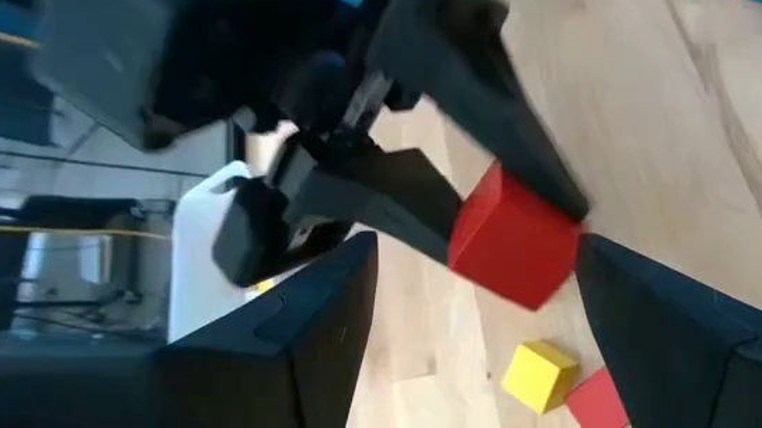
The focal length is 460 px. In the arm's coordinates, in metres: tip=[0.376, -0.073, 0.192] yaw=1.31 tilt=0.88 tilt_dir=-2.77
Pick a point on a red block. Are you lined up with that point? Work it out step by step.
Red block: pixel (514, 237)
Where the gripper would land if it went straight down: (519, 268)
Offset right in the image ≈ 0.001 m
Offset up in the image ≈ 0.008 m
Image right, in the arm's axes = (cos(yaw), sin(yaw)) = (cos(1.31), sin(1.31)) = (0.258, 0.966)
Image up, in the arm's axes = (-sin(yaw), cos(yaw)) = (-0.966, 0.258)
Move = offset right * image right + offset up * image up = 0.001 * (0.258, 0.966) + 0.008 * (-0.966, 0.258) = (-0.007, 0.003) m
Target = tip + move = (0.376, -0.073) + (-0.007, 0.003) = (0.369, -0.070) m
Length of the move = sqrt((-0.007)^2 + 0.003^2) = 0.008 m
Lined up (within 0.02 m)? 0.008 < 0.02, so yes
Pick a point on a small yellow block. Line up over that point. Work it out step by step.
Small yellow block: pixel (539, 378)
Where the gripper would land if it went straight down: (519, 268)
Offset right in the image ≈ -0.067 m (measured parallel to the ground, though from here the point appears right of the landing spot)
Offset up in the image ≈ -0.044 m
Image right, in the arm's axes = (cos(yaw), sin(yaw)) = (cos(1.31), sin(1.31)) = (0.258, 0.966)
Image up, in the arm's axes = (-sin(yaw), cos(yaw)) = (-0.966, 0.258)
Move = offset right * image right + offset up * image up = -0.067 * (0.258, 0.966) + (-0.044) * (-0.966, 0.258) = (0.025, -0.076) m
Target = tip + move = (0.376, -0.073) + (0.025, -0.076) = (0.401, -0.149) m
Length of the move = sqrt(0.025^2 + (-0.076)^2) = 0.080 m
Lined up to begin with (within 0.02 m)? 0.080 >= 0.02, so no
